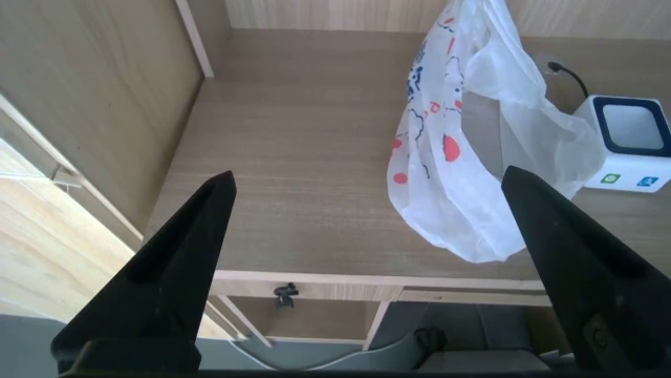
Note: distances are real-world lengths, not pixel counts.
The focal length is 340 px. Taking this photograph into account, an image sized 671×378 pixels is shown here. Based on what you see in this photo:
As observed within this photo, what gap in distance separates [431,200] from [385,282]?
0.100 metres

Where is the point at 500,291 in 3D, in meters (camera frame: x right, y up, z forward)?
(0.215, -0.118, 0.440)

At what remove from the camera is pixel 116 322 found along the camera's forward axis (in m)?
0.069

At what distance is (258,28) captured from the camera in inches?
23.94

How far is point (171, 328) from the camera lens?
3.23 inches

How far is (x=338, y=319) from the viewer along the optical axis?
88.4 cm

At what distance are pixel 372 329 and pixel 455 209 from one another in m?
0.449

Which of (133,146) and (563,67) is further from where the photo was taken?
(563,67)

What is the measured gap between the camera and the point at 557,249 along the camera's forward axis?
9.3cm

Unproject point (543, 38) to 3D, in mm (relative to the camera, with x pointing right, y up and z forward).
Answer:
(373, 280, 603)

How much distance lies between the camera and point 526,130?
1.467 feet

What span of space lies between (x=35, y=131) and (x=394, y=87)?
432 millimetres

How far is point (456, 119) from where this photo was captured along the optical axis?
0.327m

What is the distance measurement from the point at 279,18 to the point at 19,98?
42.5cm

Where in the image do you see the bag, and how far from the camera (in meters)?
(461, 147), 0.314 meters

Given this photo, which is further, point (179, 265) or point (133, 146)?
point (133, 146)

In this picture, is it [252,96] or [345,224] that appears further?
[252,96]

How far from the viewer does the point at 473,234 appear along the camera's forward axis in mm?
344
